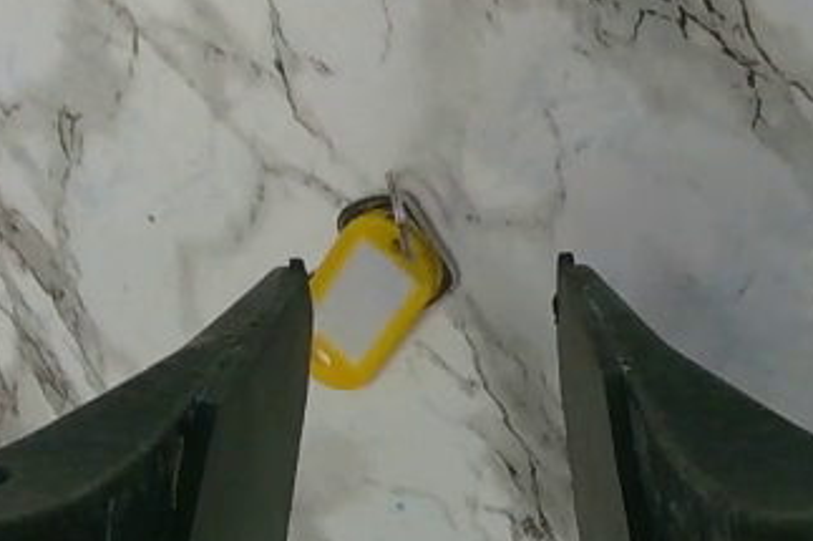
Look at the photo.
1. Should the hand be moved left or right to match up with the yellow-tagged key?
left
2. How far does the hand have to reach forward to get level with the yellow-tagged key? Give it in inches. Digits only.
1.1
